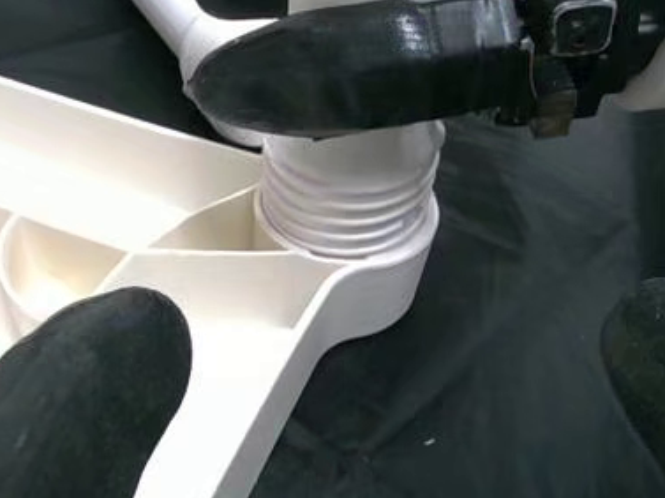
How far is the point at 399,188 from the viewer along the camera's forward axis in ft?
0.61

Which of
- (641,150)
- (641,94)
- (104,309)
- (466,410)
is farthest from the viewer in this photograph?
(641,150)

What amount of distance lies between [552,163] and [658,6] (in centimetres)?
15.5

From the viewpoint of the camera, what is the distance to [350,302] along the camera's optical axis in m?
0.20

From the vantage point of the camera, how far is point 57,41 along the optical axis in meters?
0.33

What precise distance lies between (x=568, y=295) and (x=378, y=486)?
0.324ft

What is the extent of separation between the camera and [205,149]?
0.21 m

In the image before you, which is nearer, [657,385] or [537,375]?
[657,385]

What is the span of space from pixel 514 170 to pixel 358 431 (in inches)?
5.65

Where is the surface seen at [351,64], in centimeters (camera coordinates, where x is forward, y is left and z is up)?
(14.2, -0.4, 3.6)

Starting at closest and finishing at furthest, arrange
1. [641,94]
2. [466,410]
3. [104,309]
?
[104,309], [641,94], [466,410]

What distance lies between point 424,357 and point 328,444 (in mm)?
43

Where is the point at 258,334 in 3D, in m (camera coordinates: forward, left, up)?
(0.200, 0.021, -0.024)

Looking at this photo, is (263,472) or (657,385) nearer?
(657,385)

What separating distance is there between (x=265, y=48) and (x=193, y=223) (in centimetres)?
6.9

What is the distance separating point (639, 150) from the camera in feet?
1.01

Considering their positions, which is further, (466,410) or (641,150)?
(641,150)

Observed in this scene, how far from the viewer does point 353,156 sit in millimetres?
177

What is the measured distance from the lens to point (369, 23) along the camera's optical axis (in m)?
0.14

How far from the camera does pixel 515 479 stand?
192mm

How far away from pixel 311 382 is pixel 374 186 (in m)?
0.07

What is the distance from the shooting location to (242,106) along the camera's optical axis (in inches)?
6.04

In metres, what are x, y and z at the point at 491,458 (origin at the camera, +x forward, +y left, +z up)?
(0.197, -0.044, -0.058)
